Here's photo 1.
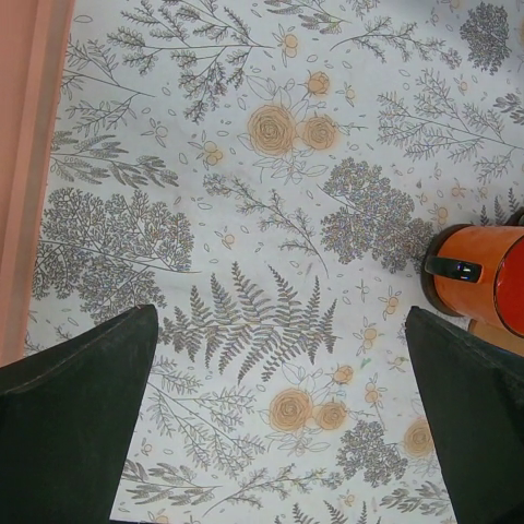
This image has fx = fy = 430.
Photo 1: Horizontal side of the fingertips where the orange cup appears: right
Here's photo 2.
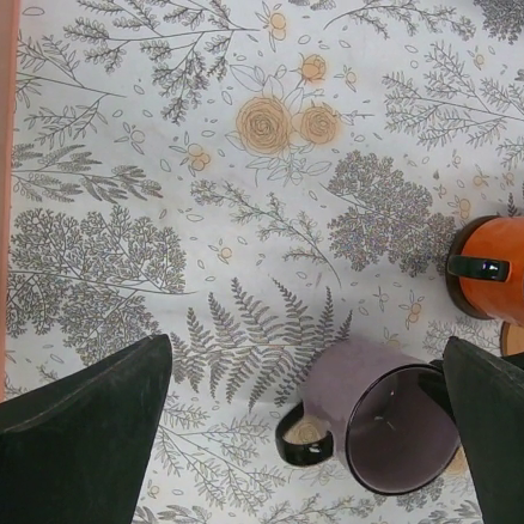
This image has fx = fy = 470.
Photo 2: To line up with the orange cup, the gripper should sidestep right.
